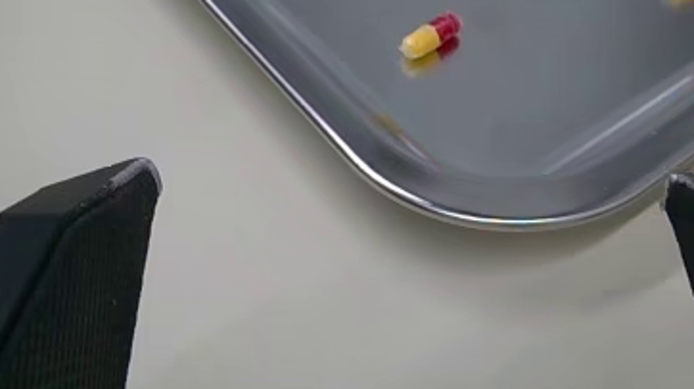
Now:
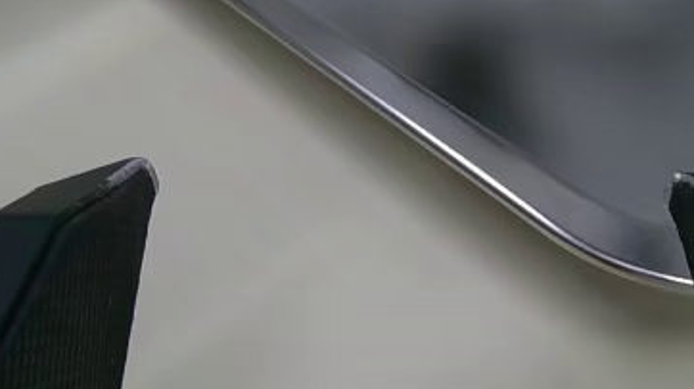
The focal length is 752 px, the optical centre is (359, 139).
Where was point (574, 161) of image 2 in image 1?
[419, 108]
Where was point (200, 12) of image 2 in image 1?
out of view
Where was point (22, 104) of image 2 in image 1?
out of view
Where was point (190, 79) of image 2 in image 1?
[124, 11]
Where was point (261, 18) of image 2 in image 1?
out of view
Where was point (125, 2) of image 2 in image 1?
out of view
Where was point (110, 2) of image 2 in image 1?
out of view
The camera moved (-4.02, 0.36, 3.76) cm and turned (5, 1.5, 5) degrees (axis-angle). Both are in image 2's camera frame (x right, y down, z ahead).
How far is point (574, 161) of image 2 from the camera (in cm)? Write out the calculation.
Same point in image 1: (419, 108)
Lens distortion: small
Corrected for the turn = (419, 108) rotated by (-5, -1.5, -5) degrees = (399, 169)
Disparity in x = 399 − 574 = -175 px
Pixels from centre = 399 − 359 = 40 px
Depth = (focal length × move right − pixels from centre × move ahead) ÷ disparity = (752 × (-4.02) − 40 × 3.76) ÷ (-175) = (-3023.04 − 150.4) ÷ (-175) = -3173.44 ÷ (-175) = 18.1 cm
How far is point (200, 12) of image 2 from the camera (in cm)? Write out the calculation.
Same point in image 1: out of view, so can't triangulate
Estimated depth ≈ 24.2 cm
